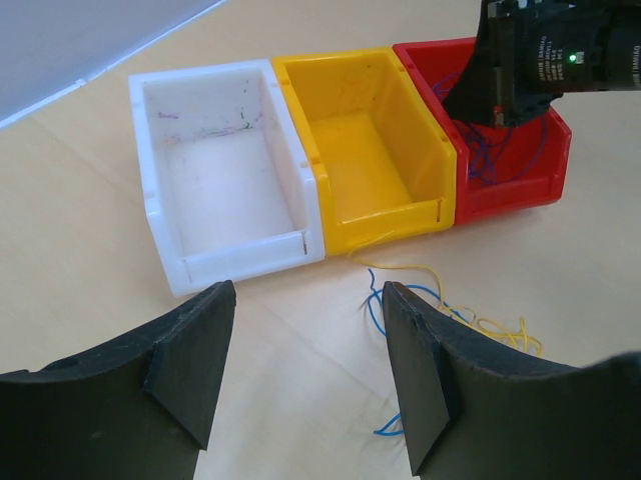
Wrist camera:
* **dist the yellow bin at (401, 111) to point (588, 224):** 22.9 centimetres.
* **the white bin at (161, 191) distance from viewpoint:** 28.8 centimetres.
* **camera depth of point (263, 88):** 34.7 centimetres.
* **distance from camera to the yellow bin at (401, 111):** 36.7 centimetres.
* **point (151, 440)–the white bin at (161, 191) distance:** 23.8 centimetres.
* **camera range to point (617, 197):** 42.3 centimetres.
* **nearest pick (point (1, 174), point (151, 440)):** Point (151, 440).
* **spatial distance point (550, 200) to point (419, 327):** 33.9 centimetres.
